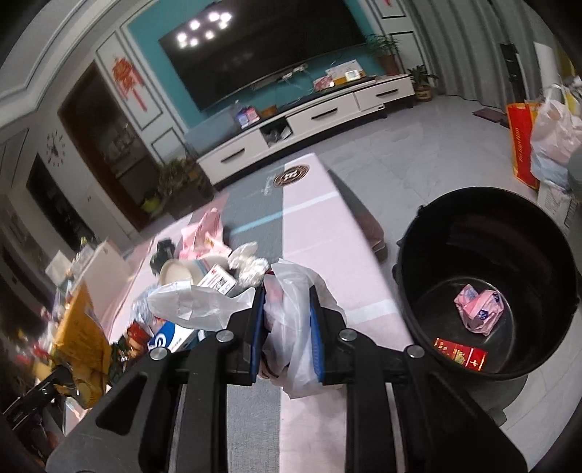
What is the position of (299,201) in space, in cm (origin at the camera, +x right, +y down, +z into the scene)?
(2.0, -6.0, 37.7)

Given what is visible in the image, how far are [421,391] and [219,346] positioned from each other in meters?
0.068

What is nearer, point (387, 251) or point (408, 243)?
point (408, 243)

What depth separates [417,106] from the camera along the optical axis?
1.603 m

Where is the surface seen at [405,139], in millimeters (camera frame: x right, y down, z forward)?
(775, -640, 1237)

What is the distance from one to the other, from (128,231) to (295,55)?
2879mm

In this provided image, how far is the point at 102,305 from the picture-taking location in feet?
1.360

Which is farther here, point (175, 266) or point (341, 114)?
point (341, 114)

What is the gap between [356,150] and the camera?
4.612 ft

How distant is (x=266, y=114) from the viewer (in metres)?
1.657

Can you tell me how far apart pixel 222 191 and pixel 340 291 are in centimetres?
187.3

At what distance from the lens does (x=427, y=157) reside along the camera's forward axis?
3.303 ft

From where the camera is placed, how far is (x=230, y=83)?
1593mm

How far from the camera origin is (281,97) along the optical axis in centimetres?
174.2

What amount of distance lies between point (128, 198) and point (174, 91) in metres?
1.679

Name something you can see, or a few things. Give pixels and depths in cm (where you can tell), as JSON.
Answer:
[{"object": "paper cup", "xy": [178, 273], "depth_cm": 23.7}, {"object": "black trash bin", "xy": [483, 276]}, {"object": "striped table", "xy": [309, 211], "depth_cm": 34.3}, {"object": "white plastic bag", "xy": [294, 320], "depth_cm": 9.4}, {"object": "red cigarette pack", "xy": [460, 354], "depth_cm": 16.8}, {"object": "blue-white box", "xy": [170, 338], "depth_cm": 19.6}]

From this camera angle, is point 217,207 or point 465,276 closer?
point 465,276

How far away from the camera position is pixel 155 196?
9.657ft
